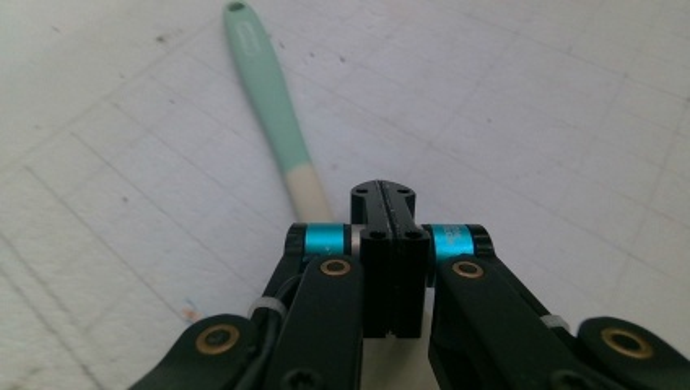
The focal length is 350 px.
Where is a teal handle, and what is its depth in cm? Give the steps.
Location: (254, 57)
Endpoints: (247, 92), (284, 78)
Apparent size = √((284 − 247)² + (92 − 78)²) = 40 px
Real size ≈ 1.7 cm
Depth = focal length × real size ÷ apparent size = 350 × 1.7 ÷ 40 = 14.9 cm
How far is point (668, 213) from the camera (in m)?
0.117
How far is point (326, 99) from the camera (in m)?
0.147
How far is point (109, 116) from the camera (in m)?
0.147
